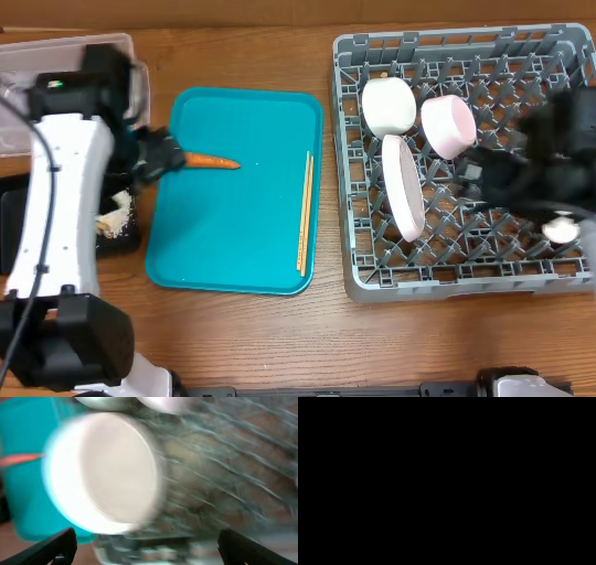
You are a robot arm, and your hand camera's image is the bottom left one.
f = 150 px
How far past the fingertips, in the pointing direction, is the upright white plate at (104, 472)? 0.111 metres.
What lateral correction lines the TCP up with the upright white plate at (104, 472)? Close to 0.056 metres to the left.
